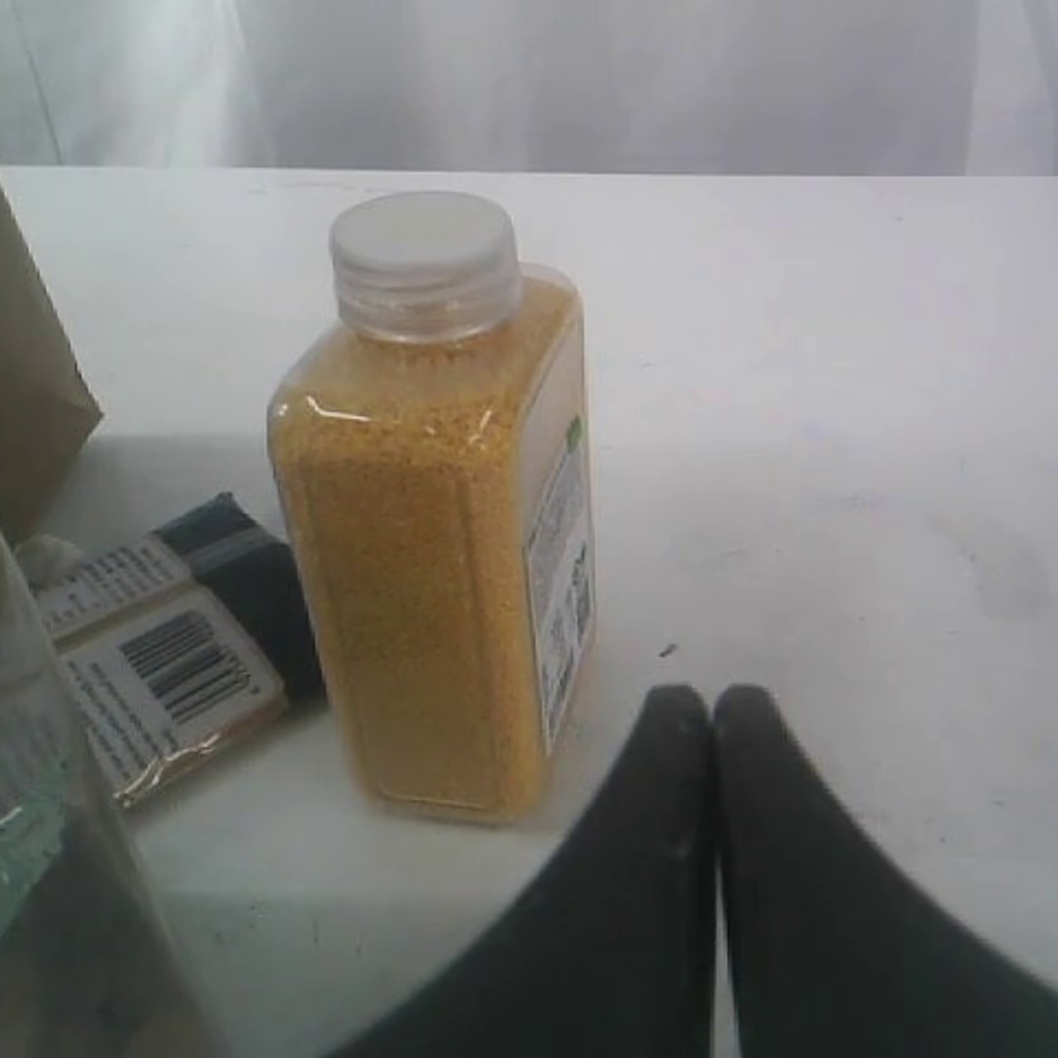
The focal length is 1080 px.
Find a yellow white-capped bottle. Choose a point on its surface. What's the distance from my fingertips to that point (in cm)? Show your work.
Where the fingertips would meet: at (705, 787), depth ≈ 12.0 cm
Yellow white-capped bottle: at (430, 543), depth ≈ 24.3 cm
Ahead = object depth - fingertip depth = 24.3 - 12.0 = 12.3 cm
Right of the fingertips ≈ -6.0 cm
Down from the fingertips ≈ -2.0 cm
Straight-line distance = √(ahead² + right² + down²) = √(12.3² + (-6.0)² + (-2.0)²) = 13.8 cm
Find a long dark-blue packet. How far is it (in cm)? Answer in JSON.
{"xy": [166, 662], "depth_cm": 32.2}
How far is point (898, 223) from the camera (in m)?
0.647
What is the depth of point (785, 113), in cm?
74.9
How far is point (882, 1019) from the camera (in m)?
0.060
